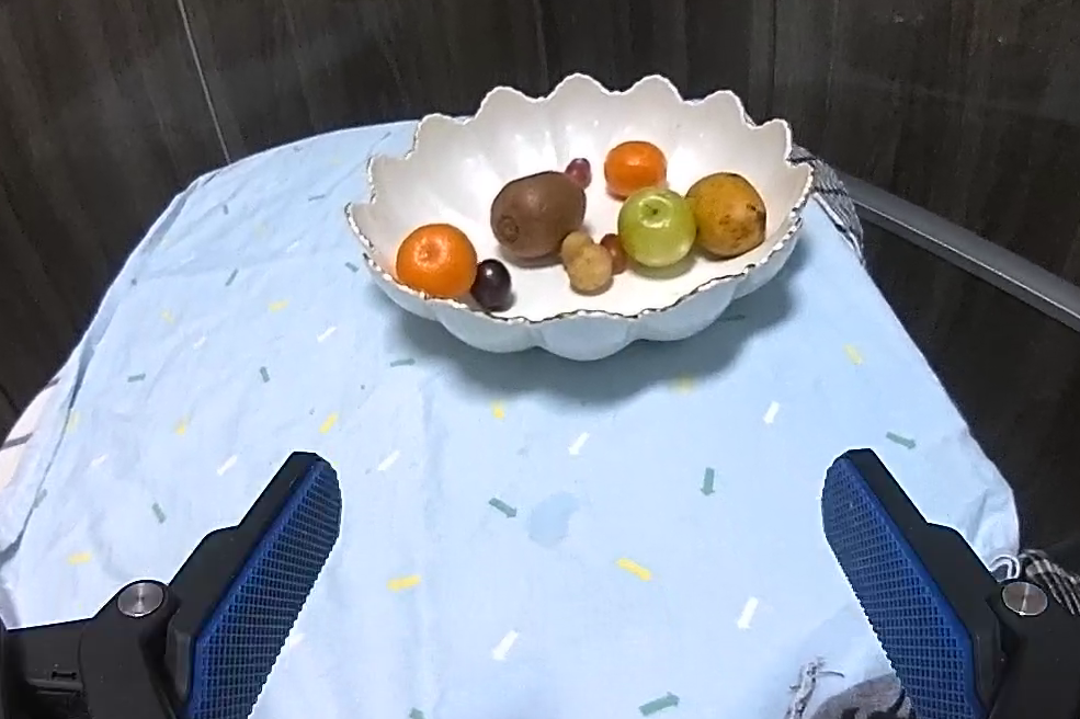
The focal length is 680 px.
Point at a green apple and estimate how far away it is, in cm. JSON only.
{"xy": [658, 229], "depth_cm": 39.6}
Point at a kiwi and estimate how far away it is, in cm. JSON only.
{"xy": [536, 209], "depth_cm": 41.3}
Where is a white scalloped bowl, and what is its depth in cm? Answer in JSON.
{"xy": [457, 164], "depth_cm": 49.6}
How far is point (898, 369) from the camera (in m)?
0.332
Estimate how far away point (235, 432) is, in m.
0.345
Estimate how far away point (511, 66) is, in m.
0.888
